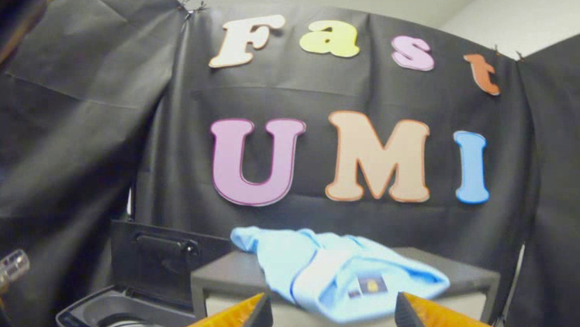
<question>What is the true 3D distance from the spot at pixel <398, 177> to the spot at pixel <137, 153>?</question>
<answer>86.3 cm</answer>
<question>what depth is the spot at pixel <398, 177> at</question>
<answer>73.7 cm</answer>
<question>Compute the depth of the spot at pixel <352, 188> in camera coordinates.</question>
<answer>73.8 cm</answer>
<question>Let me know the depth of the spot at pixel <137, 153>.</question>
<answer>75.1 cm</answer>
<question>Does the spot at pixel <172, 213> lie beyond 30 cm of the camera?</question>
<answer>yes</answer>
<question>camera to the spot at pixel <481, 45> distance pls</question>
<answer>90.5 cm</answer>
